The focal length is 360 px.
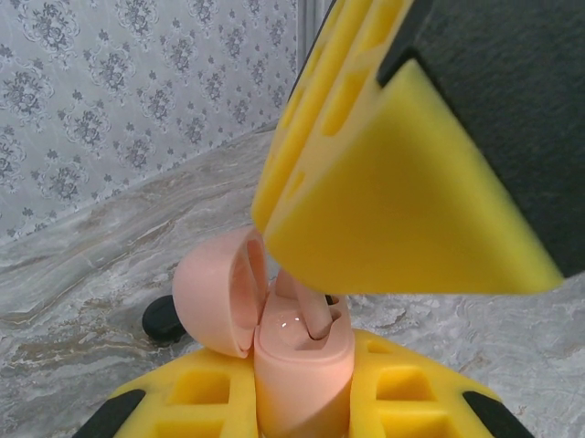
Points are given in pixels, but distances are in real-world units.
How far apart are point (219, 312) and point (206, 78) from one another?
0.644 meters

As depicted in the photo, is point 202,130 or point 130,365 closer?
point 130,365

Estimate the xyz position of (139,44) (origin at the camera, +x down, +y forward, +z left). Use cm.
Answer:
(-25.7, 52.0, 23.1)

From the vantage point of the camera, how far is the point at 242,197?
1.782ft

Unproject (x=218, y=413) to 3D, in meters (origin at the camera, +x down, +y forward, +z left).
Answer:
(0.031, 0.056, 0.012)

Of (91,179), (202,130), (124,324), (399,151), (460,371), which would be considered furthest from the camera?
(202,130)

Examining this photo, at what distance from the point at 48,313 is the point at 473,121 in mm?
450

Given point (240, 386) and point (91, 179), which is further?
point (91, 179)

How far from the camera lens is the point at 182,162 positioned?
25.90 inches

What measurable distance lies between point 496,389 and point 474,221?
1.128 ft

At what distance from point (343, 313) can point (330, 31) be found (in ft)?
0.200

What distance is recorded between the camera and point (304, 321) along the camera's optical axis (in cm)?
7.4

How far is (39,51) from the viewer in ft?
1.418

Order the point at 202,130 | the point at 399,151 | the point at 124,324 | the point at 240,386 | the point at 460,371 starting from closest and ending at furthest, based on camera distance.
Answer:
the point at 399,151 → the point at 240,386 → the point at 460,371 → the point at 124,324 → the point at 202,130

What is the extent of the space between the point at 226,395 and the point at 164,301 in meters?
0.323

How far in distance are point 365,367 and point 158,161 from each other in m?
0.618

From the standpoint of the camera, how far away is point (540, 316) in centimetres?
37.1

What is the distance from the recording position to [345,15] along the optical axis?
7.0 cm

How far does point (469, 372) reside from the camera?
32.2 centimetres

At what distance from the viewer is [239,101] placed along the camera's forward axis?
2.337ft

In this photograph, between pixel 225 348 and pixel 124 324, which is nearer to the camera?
pixel 225 348

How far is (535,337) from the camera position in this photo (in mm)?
351

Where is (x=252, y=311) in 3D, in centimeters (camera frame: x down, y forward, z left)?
(1.9, 7.6, 0.9)
